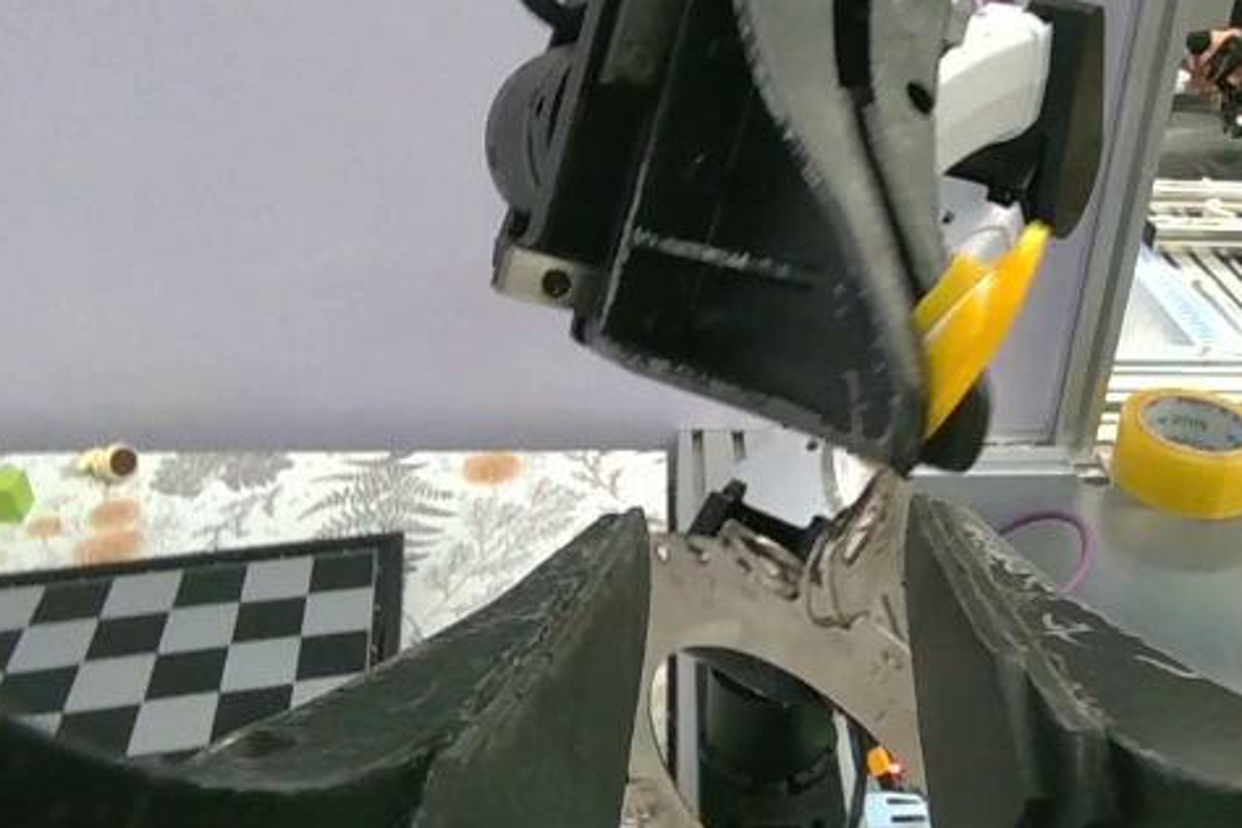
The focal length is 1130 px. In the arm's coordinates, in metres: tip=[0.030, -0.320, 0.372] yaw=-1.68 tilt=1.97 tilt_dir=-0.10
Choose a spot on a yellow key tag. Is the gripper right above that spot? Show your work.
Yellow key tag: pixel (965, 334)
Where the gripper would land: below the image
Gap right in the image ≈ 0.027 m
Gap up in the image ≈ 0.023 m
Image right, in the arm's axes = (cos(yaw), sin(yaw)) = (cos(-1.68), sin(-1.68)) = (-0.109, -0.994)
Image up, in the arm's axes = (-sin(yaw), cos(yaw)) = (0.994, -0.109)
Move = gap right × image right + gap up × image up = 0.027 × (-0.109, -0.994) + 0.023 × (0.994, -0.109) = (0.020, -0.029) m
Goal = tip + move = (0.030, -0.320) + (0.020, -0.029) = (0.050, -0.349) m
Distance to move = √(0.020² + (-0.029)²) = 0.035 m
Lined up (within 0.02 m)? 0.035 ≥ 0.02, so no
